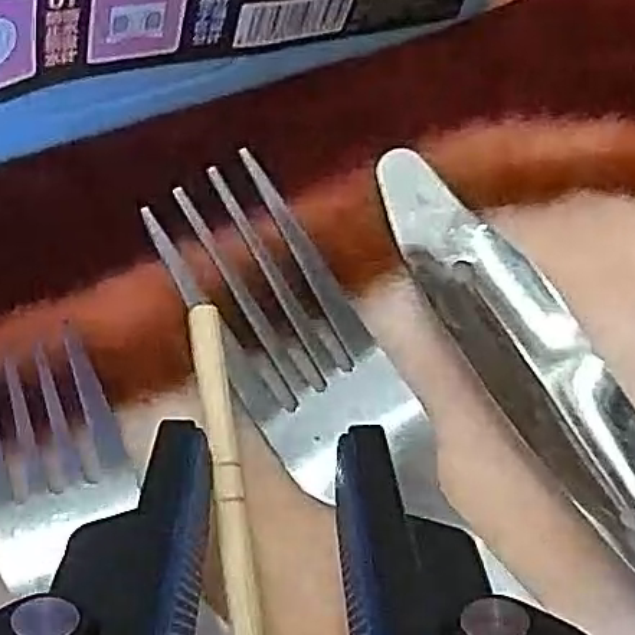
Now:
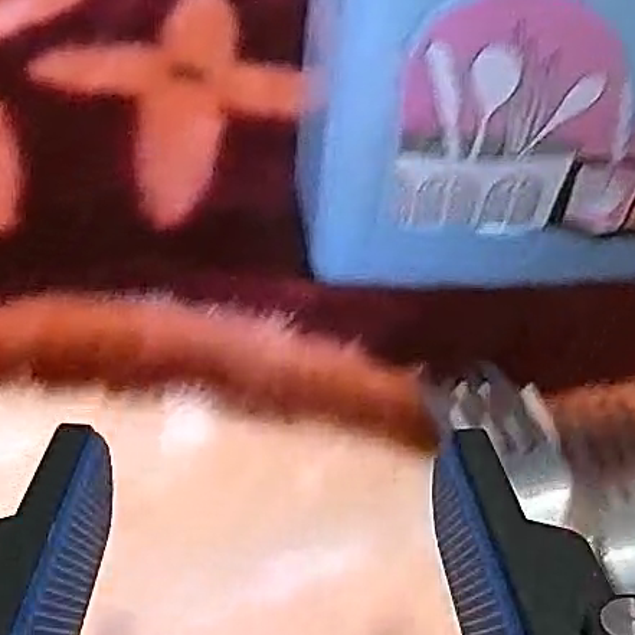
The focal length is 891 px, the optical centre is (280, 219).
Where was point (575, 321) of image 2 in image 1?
[20, 211]
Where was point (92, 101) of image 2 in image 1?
out of view
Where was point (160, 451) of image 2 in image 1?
out of view
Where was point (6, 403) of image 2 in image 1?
out of view
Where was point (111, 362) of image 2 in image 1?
out of view
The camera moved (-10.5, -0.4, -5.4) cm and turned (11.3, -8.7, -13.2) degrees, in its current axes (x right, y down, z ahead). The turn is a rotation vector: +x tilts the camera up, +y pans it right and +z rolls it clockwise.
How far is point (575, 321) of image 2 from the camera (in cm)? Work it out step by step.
Same point in image 1: (20, 211)
Lens distortion: too large to triangulate
Depth ≈ 22.5 cm
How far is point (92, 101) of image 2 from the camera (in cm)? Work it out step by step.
Same point in image 1: out of view, so can't triangulate
Depth ≈ 27.6 cm
